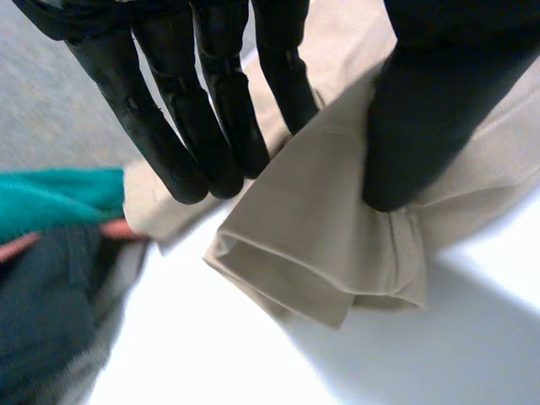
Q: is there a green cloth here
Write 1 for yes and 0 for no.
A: 1
